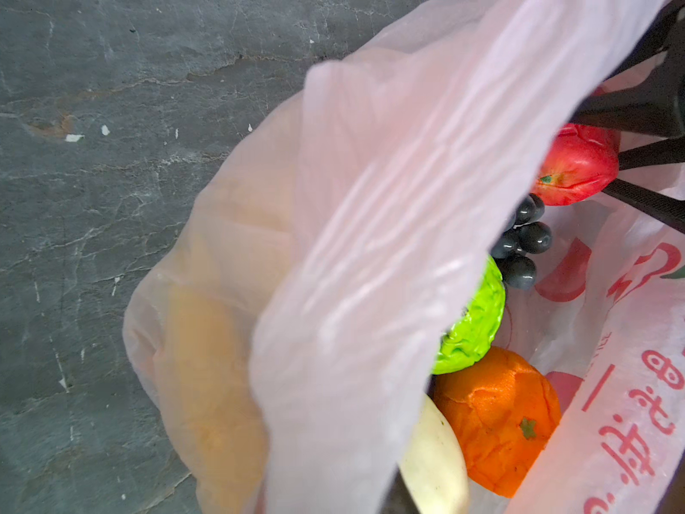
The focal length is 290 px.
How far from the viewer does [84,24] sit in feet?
0.535

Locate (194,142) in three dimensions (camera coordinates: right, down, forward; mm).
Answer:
(-85, -62, 168)

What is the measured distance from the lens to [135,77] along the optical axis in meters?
0.165

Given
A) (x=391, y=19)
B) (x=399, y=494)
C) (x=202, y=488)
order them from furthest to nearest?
(x=391, y=19), (x=202, y=488), (x=399, y=494)

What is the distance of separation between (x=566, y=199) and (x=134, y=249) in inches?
9.30

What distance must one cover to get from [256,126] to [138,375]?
13.9cm

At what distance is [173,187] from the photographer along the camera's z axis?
16.2 centimetres

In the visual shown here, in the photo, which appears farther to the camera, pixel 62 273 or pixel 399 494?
pixel 62 273

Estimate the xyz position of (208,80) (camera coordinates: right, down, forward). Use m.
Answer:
(-0.080, -0.100, 0.175)

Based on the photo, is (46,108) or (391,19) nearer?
(46,108)

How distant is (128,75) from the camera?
0.540 ft

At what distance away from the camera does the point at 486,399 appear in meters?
0.147

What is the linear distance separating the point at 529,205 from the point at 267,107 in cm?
16.7

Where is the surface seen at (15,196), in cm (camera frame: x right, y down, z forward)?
(-15.7, -2.7, 14.5)

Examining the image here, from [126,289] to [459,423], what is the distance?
17.9 cm

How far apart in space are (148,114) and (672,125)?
0.800 feet

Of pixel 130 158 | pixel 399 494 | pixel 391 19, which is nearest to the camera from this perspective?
pixel 399 494

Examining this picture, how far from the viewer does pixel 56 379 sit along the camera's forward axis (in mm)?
139

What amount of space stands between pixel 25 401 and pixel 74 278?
0.169 ft

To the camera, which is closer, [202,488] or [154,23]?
[202,488]

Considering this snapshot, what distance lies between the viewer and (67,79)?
15.8 cm

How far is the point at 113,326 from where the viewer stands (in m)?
0.147

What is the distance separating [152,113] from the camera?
16.5 cm
